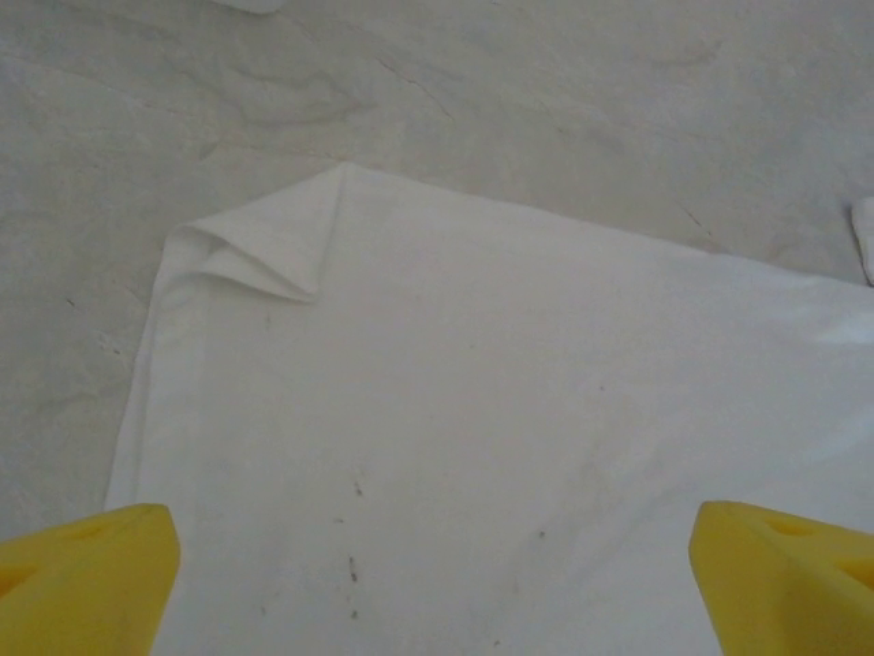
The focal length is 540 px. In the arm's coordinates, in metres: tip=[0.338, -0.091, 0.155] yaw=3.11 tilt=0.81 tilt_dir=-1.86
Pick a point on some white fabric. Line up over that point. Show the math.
White fabric: at (434, 422)
Where the gripper would land: (346, 520)
Gap right in the image ≈ 0.037 m
Gap up in the image ≈ 0.040 m
Image right, in the arm's axes = (cos(yaw), sin(yaw)) = (cos(3.11), sin(3.11)) = (-1.000, 0.032)
Image up, in the arm's axes = (-sin(yaw), cos(yaw)) = (-0.032, -1.000)
Move = gap right * image right + gap up * image up = 0.037 * (-1.000, 0.032) + 0.040 * (-0.032, -1.000) = (-0.038, -0.039) m
Goal = tip + move = (0.338, -0.091) + (-0.038, -0.039) = (0.300, -0.130) m
Length of the move = sqrt((-0.038)^2 + (-0.039)^2) = 0.054 m
Lined up already (within 0.02 m)? 0.054 >= 0.02, so no
